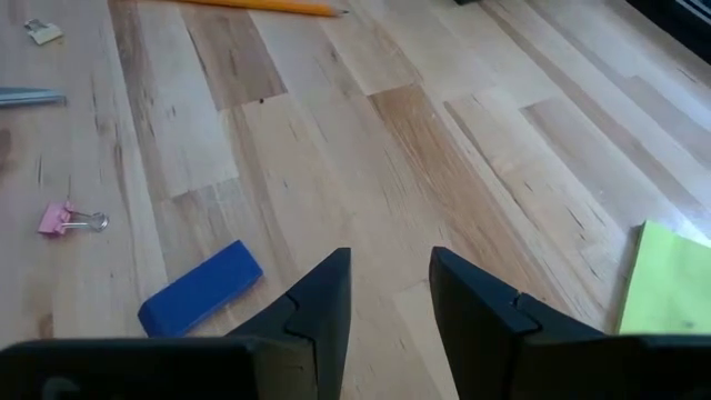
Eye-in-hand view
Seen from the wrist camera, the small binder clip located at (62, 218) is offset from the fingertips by 14.9 cm left.
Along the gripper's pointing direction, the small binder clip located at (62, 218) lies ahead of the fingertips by 5.6 cm.
